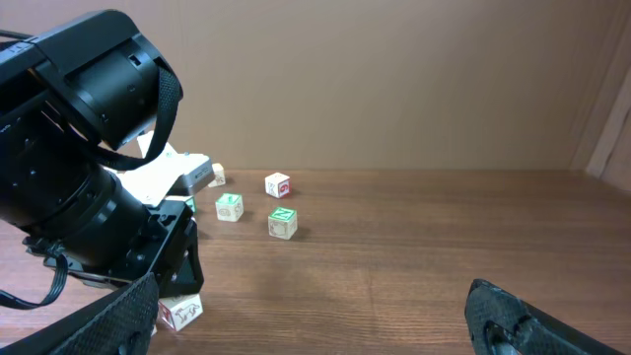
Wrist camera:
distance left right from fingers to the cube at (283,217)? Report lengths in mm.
40 millimetres to the left

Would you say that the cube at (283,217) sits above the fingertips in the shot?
yes

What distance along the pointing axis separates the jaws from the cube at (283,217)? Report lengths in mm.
291 millimetres

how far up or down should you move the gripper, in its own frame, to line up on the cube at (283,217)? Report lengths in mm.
153 millimetres down

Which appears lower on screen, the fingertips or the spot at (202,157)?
the fingertips

